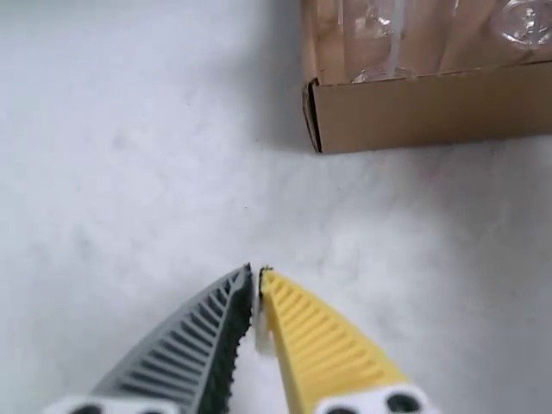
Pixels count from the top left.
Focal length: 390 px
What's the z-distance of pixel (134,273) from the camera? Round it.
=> 19 cm
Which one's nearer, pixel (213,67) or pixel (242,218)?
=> pixel (242,218)
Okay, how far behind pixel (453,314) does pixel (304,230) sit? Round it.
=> 3 cm
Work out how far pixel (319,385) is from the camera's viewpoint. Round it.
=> 8 cm
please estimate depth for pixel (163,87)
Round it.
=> 24 cm
